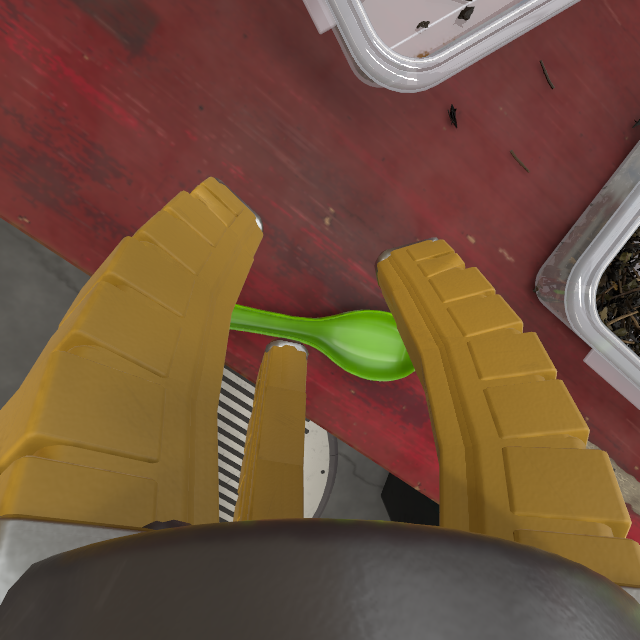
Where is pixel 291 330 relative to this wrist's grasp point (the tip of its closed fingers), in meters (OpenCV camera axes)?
(-0.013, 0.015, 0.117)

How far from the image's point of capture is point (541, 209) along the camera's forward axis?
0.281 metres

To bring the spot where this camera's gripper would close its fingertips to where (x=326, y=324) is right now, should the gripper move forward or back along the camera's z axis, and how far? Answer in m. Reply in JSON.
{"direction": "forward", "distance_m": 0.132}

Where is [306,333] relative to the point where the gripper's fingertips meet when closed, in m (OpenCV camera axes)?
(-0.004, 0.017, 0.124)

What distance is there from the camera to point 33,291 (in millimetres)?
923

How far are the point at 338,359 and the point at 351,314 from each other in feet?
0.098

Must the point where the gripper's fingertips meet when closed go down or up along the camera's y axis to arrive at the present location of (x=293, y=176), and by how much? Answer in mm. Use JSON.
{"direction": "up", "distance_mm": 77}

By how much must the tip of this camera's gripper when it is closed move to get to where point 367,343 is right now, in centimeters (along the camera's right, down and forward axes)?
(3.6, 2.4, 14.0)

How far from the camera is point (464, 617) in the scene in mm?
28

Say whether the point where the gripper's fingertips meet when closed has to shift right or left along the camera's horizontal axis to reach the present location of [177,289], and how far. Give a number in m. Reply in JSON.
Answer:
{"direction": "left", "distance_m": 0.021}

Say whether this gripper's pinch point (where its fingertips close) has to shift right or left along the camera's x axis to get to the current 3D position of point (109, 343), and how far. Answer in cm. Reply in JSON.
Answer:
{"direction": "left", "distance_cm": 2.4}

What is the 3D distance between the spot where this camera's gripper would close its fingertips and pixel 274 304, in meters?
0.130

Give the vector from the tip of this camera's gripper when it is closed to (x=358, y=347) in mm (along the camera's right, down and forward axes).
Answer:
(30, 27, 140)

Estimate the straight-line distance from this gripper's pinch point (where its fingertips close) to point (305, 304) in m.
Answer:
0.131

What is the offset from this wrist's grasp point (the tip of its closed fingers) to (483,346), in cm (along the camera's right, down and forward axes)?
(3.8, 1.4, -4.9)

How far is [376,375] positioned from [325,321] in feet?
0.160

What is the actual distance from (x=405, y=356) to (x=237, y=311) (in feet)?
0.381

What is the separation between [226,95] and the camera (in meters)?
0.237

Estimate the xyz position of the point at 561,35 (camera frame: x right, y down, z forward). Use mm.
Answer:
(152, -179, 263)

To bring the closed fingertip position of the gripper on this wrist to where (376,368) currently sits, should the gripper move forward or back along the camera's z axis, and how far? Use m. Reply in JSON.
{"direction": "forward", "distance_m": 0.141}
